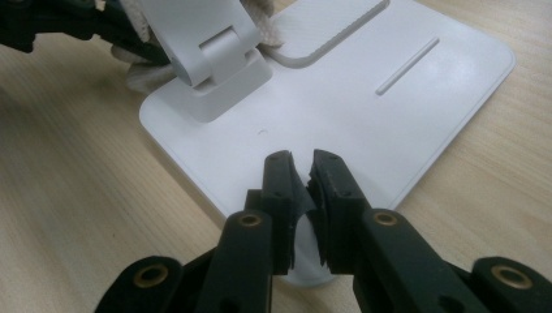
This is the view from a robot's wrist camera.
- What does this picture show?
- A black gripper reaches over a flat white hinged object lying on a light wood-grain surface, with another dark tool at the upper left.
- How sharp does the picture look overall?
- Slightly soft and grainy
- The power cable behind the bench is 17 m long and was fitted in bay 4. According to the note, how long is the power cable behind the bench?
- The power cable is 17 m long.
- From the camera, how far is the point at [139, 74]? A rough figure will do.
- Roughly 162 millimeters.
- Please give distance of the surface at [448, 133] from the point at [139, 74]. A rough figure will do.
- Roughly 164 millimeters.
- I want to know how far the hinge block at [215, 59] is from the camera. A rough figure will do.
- Roughly 120 millimeters.
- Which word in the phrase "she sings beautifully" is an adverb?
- Beautifully
